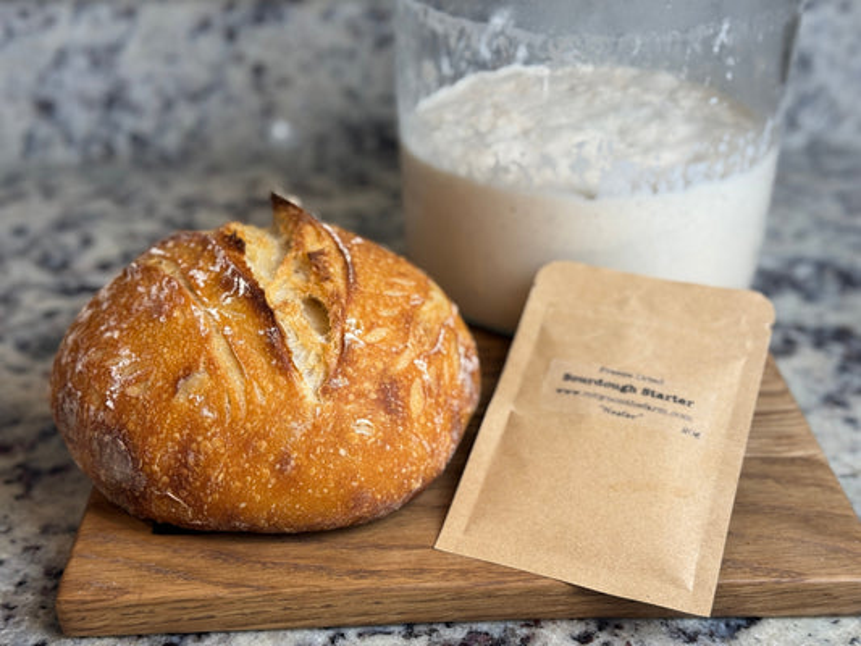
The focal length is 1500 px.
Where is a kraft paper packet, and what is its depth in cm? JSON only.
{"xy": [617, 436], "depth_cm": 50.7}
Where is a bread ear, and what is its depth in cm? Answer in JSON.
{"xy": [301, 285], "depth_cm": 50.8}
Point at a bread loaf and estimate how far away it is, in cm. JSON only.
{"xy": [265, 380], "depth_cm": 48.1}
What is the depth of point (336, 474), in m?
0.479
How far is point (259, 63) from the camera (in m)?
0.760
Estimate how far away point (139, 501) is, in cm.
48.2
